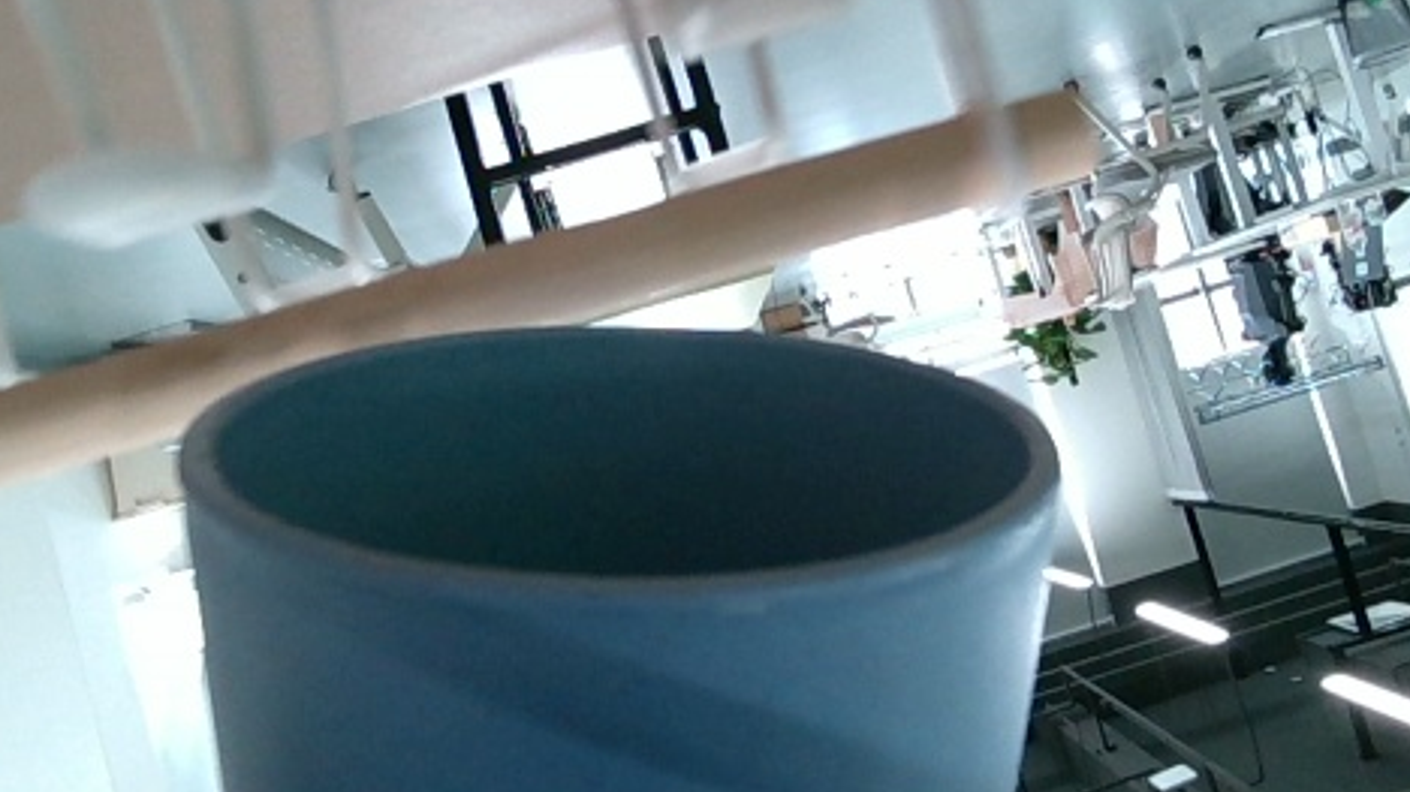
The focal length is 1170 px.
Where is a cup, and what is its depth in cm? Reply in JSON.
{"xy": [616, 673], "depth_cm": 7.0}
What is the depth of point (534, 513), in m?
0.133
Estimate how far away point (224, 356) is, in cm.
16.2
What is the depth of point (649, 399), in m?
0.132
